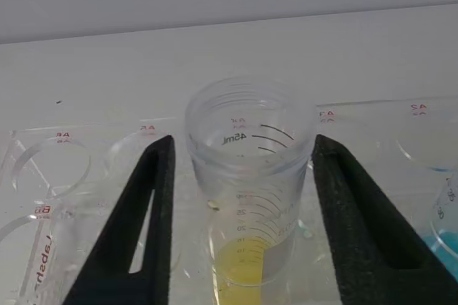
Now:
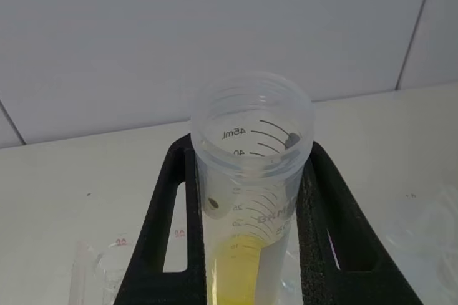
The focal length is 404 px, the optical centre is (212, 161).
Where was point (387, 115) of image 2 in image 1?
[456, 31]
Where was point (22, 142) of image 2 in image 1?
out of view
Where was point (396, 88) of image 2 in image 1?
out of view
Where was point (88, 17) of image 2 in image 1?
out of view
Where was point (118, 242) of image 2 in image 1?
[87, 160]
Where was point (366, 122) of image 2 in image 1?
[427, 38]
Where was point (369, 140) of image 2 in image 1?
[430, 58]
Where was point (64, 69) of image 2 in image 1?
out of view
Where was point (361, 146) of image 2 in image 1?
[418, 66]
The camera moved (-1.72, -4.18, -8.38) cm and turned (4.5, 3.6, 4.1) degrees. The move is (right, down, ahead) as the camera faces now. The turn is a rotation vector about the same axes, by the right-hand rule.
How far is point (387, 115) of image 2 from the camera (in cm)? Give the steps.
Same point in image 1: (456, 31)
Lens distortion: small
Without the rotation = (456, 31) rotated by (-4.5, -3.6, -4.1) degrees = (409, 54)
Disparity in y = 54 − 115 = -61 px
Pixels from centre = 54 − 161 = -107 px
Depth = (focal length × move down − pixels from centre × move ahead) / disparity = (404 × (-4.18) − (-107) × (-8.38)) / (-61) = (-1688.72 − 896.66) / (-61) = -2585.38 / (-61) = 42.4 cm
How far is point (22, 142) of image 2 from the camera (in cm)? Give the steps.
Same point in image 1: out of view, so can't triangulate
Estimated depth ≈ 42.5 cm
